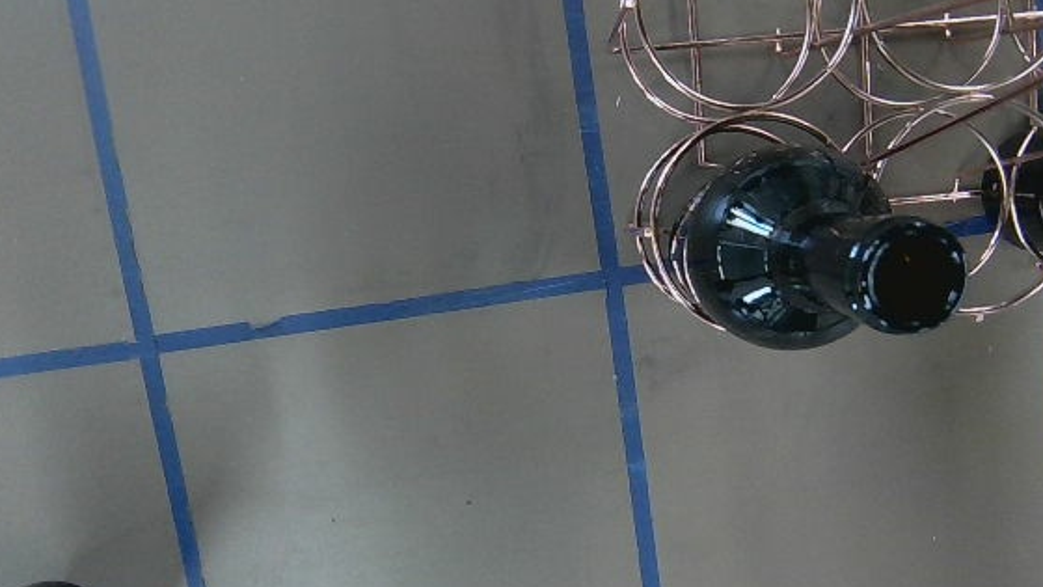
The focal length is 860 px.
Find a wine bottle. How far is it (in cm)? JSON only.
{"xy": [792, 248], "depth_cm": 25.9}
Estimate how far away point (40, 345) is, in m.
0.444
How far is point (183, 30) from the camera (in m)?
0.425
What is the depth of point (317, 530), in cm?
46.3
